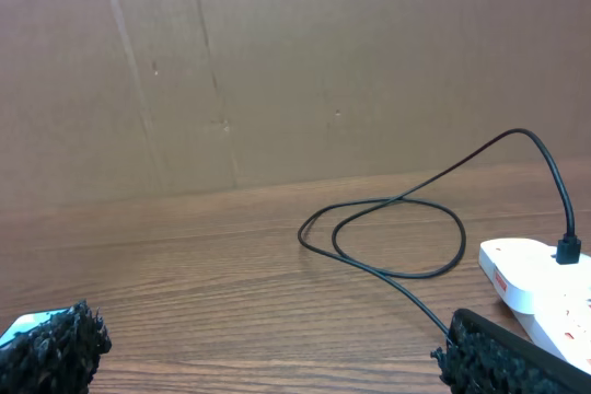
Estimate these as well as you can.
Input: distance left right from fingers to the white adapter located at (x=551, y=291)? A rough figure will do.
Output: 207 mm right
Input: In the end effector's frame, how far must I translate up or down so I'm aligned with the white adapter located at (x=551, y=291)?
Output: 106 mm down
